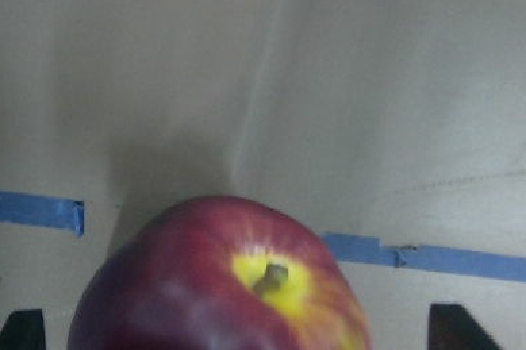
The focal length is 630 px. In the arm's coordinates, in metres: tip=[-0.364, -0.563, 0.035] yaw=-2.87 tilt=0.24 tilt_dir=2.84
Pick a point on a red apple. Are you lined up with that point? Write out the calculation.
Red apple: at (226, 315)
Where the gripper would land: (232, 320)
Error right in the picture ≈ -0.002 m
Error up in the picture ≈ 0.005 m
Picture right, in the arm's axes = (cos(yaw), sin(yaw)) = (cos(-2.87), sin(-2.87)) = (-0.963, -0.268)
Picture up, in the arm's axes = (-sin(yaw), cos(yaw)) = (0.268, -0.963)
Move = error right · picture right + error up · picture up = -0.002 · (-0.963, -0.268) + 0.005 · (0.268, -0.963) = (0.003, -0.004) m
Goal = tip + move = (-0.364, -0.563) + (0.003, -0.004) = (-0.361, -0.567) m
Length of the move = √(0.003² + (-0.004)²) = 0.005 m
Lined up (within 0.02 m)? 0.005 < 0.02, so yes
